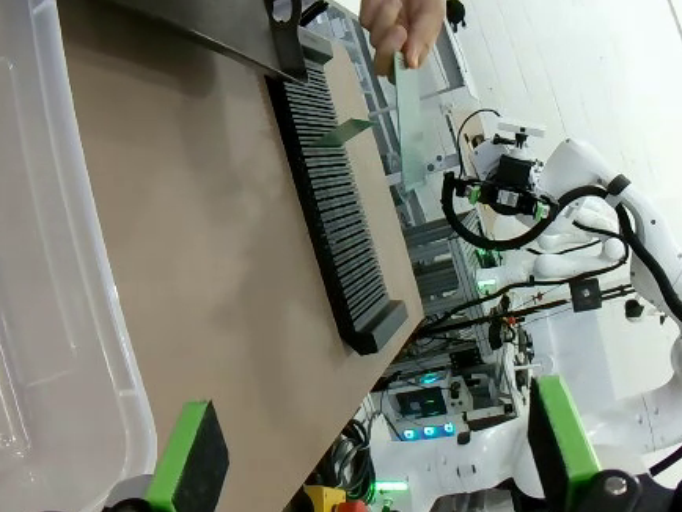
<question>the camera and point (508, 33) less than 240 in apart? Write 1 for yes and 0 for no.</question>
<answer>1</answer>
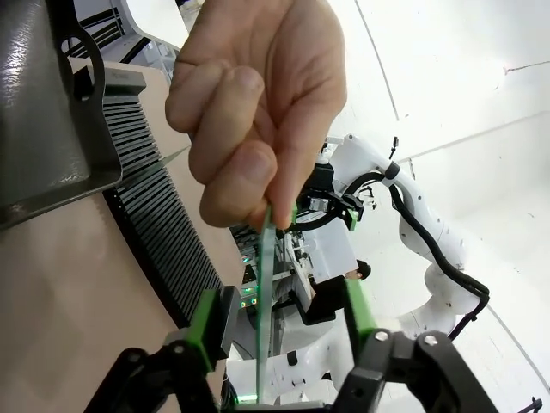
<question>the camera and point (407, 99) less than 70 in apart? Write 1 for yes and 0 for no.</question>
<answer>0</answer>
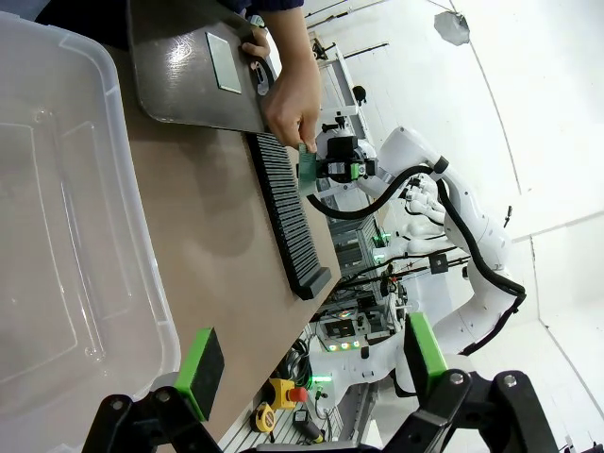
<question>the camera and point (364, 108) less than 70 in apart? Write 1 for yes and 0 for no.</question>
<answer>0</answer>
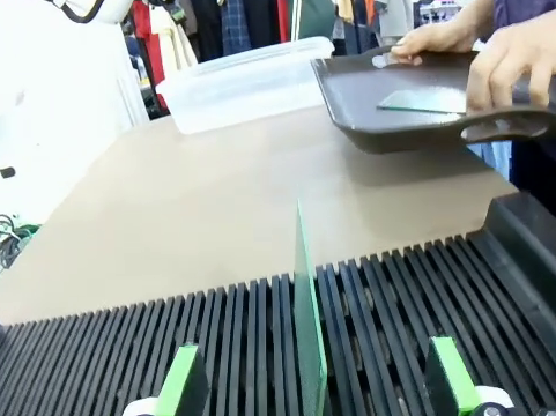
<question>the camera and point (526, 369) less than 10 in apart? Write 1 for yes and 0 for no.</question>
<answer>1</answer>
